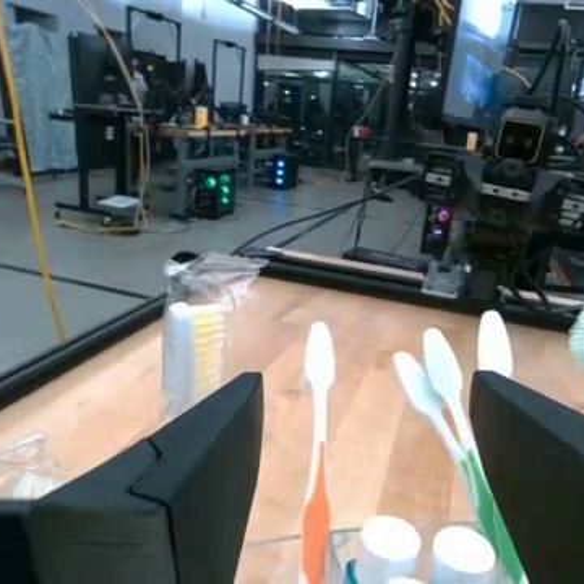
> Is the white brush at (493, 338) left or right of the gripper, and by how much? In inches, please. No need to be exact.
right 3
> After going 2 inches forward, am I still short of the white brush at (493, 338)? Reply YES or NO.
YES
